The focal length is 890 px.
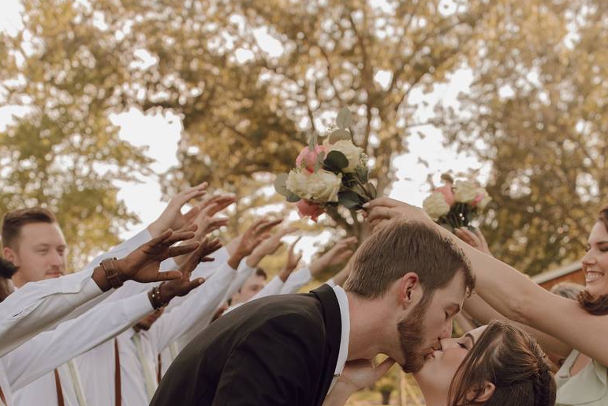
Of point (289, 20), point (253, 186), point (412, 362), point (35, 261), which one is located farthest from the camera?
point (253, 186)

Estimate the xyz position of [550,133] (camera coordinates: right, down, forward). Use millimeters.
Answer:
(6924, -1958, 24873)

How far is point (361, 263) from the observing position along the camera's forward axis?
3051 millimetres

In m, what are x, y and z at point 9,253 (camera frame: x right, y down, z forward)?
(-1.92, 0.33, 5.80)

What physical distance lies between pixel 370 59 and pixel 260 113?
3336 millimetres

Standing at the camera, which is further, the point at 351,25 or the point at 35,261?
the point at 351,25

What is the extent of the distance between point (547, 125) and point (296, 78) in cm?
715

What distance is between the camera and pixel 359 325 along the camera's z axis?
2.95m

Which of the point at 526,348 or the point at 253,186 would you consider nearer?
the point at 526,348

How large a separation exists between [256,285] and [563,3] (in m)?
19.3

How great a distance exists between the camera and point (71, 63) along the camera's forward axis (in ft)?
81.2

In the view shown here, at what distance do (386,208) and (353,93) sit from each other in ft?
68.7

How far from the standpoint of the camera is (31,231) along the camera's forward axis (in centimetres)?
579

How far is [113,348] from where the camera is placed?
6.02 m

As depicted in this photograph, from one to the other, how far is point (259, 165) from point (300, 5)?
459 centimetres

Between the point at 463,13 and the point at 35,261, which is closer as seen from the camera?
the point at 35,261

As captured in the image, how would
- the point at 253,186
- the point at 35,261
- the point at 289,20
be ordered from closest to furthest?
the point at 35,261 < the point at 289,20 < the point at 253,186

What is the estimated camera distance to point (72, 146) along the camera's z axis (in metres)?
24.2

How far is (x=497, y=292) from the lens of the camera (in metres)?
3.91

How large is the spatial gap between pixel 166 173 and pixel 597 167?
1221 centimetres

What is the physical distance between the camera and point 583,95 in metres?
25.1

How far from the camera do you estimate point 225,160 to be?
25.4m

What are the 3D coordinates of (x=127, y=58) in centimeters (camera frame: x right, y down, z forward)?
(-495, -406, 2490)
